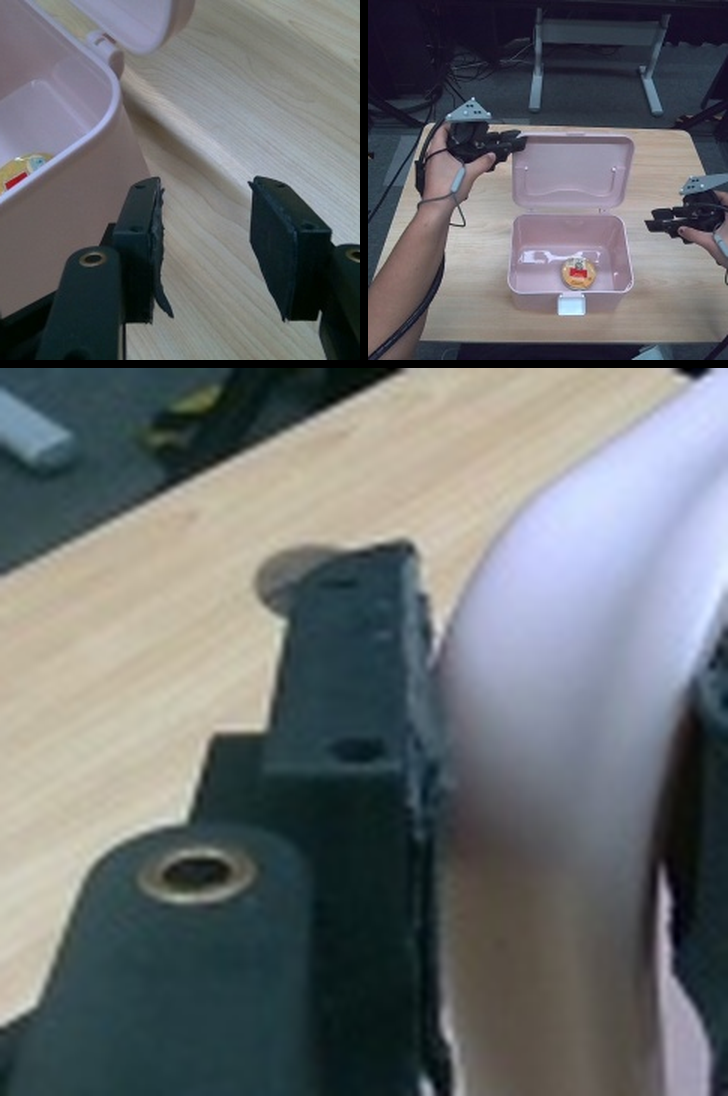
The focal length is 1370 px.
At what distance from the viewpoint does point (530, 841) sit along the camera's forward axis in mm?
95

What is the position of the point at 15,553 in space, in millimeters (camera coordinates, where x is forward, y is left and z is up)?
(1640, 412, 214)

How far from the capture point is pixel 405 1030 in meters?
0.087

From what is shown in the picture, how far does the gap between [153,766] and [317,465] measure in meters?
0.189

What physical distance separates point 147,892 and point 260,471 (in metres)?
0.522

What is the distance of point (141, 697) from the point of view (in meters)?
0.480

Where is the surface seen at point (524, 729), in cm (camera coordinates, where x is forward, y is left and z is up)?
(9.5, -1.1, 0.0)

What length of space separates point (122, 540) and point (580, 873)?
1.548 ft

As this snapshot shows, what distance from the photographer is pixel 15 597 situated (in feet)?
1.695

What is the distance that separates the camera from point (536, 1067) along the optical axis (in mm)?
103

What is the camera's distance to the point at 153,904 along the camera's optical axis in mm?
74

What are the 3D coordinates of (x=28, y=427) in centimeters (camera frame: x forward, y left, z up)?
(177.1, 43.0, 39.3)

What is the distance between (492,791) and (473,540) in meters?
0.469

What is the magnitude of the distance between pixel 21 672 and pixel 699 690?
419 millimetres

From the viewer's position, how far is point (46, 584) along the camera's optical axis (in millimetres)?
523

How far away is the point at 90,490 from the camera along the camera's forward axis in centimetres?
174.4

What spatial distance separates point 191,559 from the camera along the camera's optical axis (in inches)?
21.16
